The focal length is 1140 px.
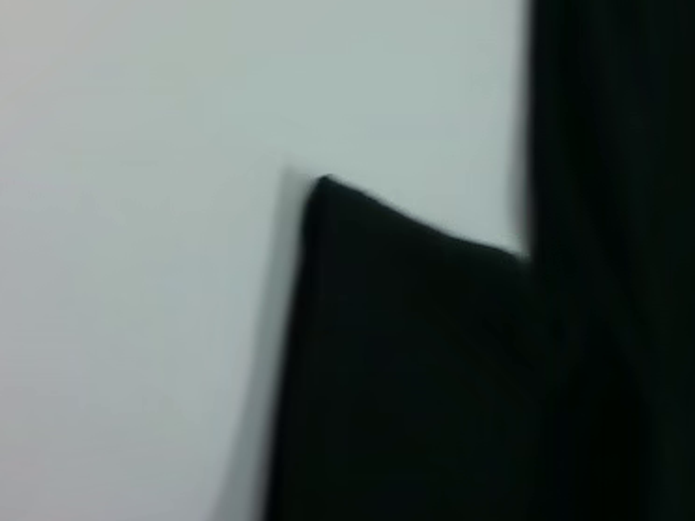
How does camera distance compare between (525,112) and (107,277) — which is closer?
(107,277)

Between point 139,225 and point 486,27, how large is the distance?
6.25 inches

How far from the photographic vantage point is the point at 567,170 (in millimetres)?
349

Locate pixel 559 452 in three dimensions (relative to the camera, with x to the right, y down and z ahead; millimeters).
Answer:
(55, 50, 297)

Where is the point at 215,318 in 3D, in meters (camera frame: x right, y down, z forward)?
(-0.029, 0.013, 0.248)

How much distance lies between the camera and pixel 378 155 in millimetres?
303

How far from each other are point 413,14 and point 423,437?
13.4cm

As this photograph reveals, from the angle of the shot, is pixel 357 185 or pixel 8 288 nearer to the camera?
pixel 8 288

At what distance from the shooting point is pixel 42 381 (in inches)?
8.45

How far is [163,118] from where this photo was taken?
260mm

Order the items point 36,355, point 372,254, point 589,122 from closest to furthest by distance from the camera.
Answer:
point 36,355
point 372,254
point 589,122

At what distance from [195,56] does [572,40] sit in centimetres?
15.6

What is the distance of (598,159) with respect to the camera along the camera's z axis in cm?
35.9

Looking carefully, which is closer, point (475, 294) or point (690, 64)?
point (475, 294)

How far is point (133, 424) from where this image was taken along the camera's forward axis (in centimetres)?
22.4

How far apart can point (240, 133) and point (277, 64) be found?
0.03 metres

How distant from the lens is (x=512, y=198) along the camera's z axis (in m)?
0.33

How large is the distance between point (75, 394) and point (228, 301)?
46 millimetres

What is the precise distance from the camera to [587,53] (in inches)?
14.98

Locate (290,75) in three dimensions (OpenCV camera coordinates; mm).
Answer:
(-15, -48, 293)

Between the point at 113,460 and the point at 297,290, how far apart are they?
0.07 meters

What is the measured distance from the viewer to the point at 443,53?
1.112ft

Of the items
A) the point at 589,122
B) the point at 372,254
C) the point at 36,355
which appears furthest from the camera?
the point at 589,122
